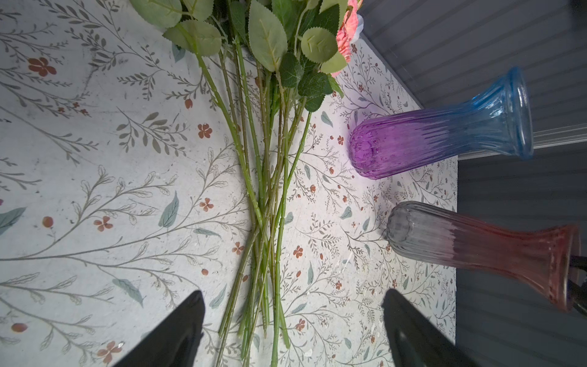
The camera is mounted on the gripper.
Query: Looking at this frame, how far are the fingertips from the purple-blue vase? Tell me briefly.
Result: My estimate: 29.4 cm.
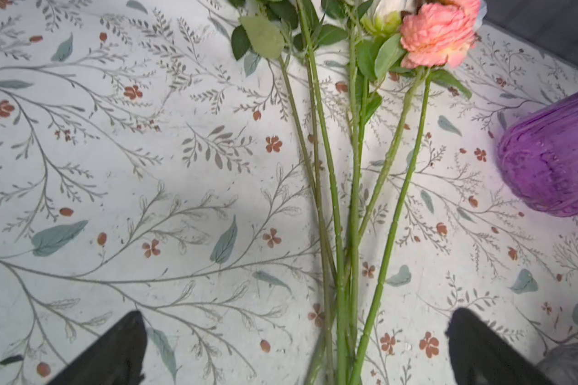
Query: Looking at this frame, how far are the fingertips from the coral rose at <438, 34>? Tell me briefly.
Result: My estimate: 28.5 cm.
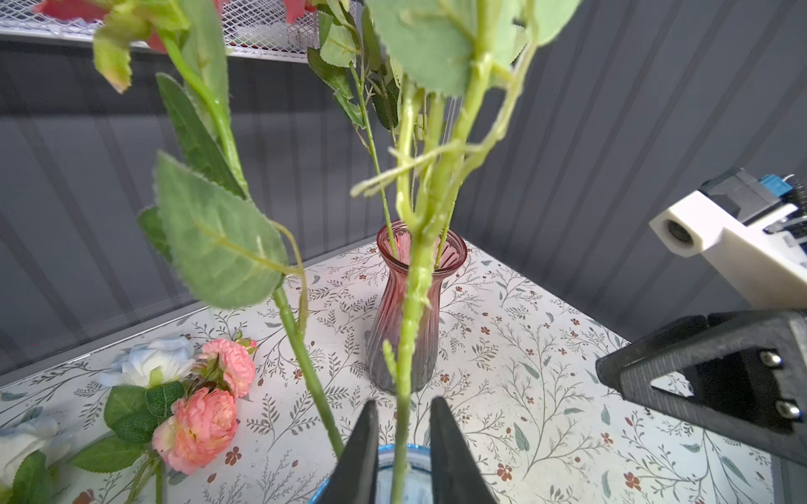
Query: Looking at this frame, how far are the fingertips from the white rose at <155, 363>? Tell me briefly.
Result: My estimate: 39.2 cm.
